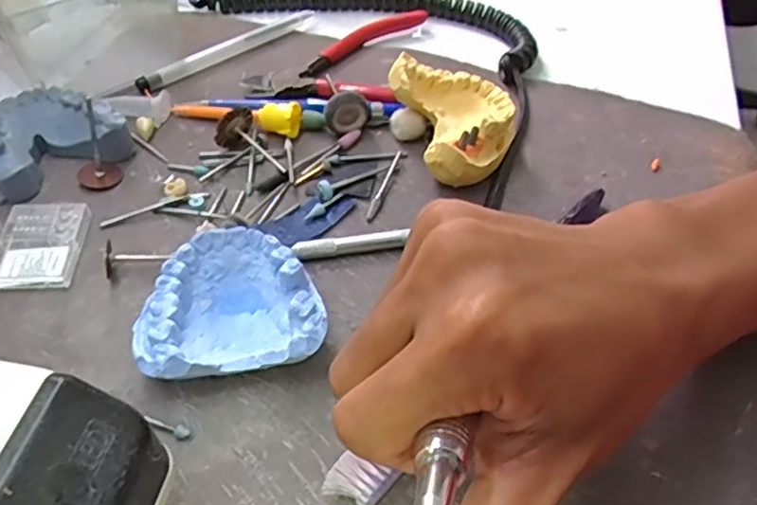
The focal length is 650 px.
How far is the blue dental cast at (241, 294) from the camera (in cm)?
25.4
